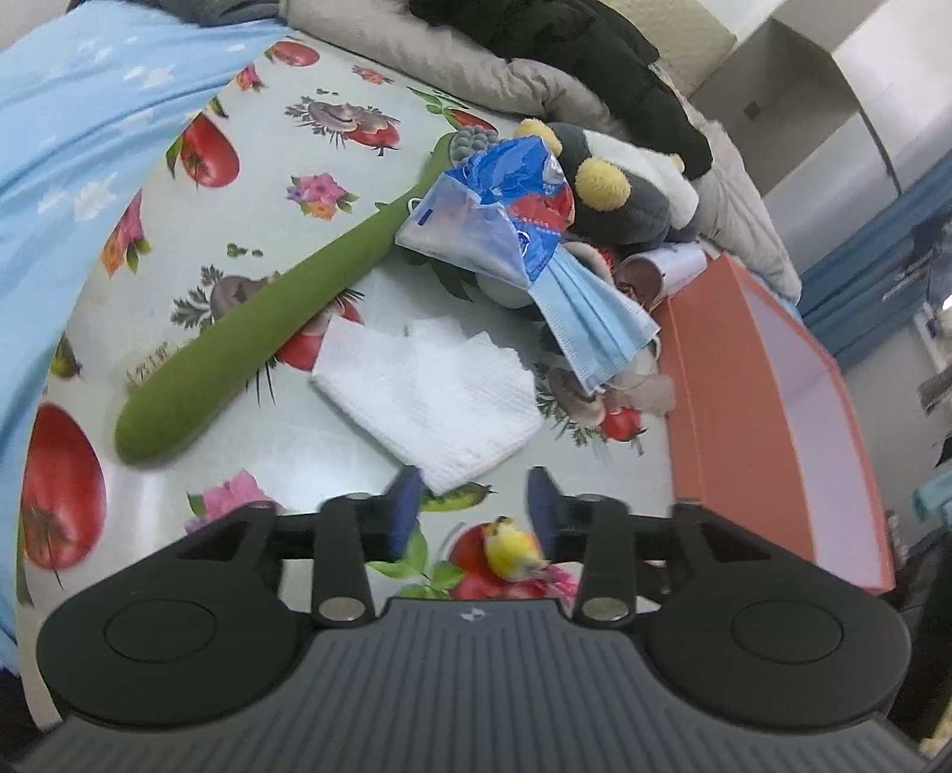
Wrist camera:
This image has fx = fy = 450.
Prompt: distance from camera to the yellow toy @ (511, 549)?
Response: 23 cm.

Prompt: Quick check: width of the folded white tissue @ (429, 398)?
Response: 13 cm.

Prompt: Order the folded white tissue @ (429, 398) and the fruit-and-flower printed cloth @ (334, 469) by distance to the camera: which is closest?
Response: The fruit-and-flower printed cloth.

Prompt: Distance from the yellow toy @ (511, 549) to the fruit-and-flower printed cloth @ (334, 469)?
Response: 11 cm.

